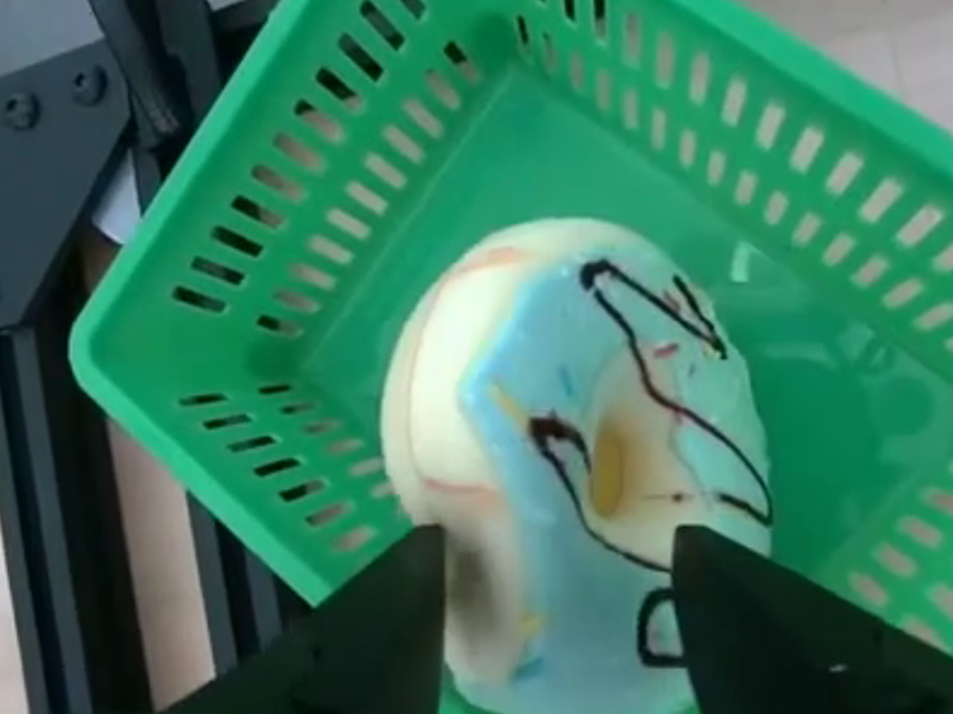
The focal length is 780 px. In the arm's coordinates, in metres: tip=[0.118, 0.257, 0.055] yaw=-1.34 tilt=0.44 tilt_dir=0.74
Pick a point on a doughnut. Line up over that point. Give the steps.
Doughnut: at (577, 442)
Spot straight below the gripper: (556, 552)
Gap right in the picture ≈ 0.002 m
Gap up in the picture ≈ 0.015 m
Picture right, in the arm's axes = (cos(yaw), sin(yaw)) = (cos(-1.34), sin(-1.34)) = (0.229, -0.973)
Picture up, in the arm's axes = (-sin(yaw), cos(yaw)) = (0.973, 0.229)
Move = gap right * picture right + gap up * picture up = 0.002 * (0.229, -0.973) + 0.015 * (0.973, 0.229) = (0.015, 0.001) m
Target = tip + move = (0.118, 0.257) + (0.015, 0.001) = (0.133, 0.258) m
Distance to move = sqrt(0.015^2 + 0.001^2) = 0.015 m
Already lined up (within 0.02 m)? 0.015 < 0.02, so yes
